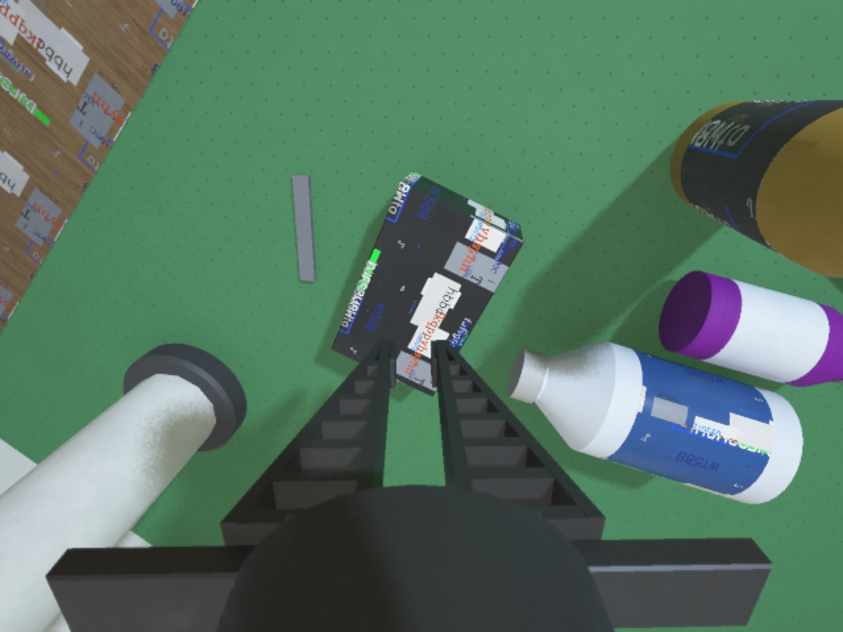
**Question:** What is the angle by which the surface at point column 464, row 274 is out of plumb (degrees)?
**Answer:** 90

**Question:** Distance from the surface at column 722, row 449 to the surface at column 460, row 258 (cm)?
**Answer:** 16.4

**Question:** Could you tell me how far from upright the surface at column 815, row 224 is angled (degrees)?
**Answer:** 25

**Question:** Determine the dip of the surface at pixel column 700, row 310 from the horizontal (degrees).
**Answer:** 90

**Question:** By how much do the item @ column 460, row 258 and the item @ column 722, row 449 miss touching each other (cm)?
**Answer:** 3.3

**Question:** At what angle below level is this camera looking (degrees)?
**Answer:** 63

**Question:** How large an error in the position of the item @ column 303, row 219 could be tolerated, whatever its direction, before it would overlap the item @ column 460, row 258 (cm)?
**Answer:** 3.0

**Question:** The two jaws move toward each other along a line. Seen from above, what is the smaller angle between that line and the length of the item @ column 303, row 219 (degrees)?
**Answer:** 87

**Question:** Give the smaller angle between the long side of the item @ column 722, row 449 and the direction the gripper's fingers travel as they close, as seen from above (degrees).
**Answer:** 15

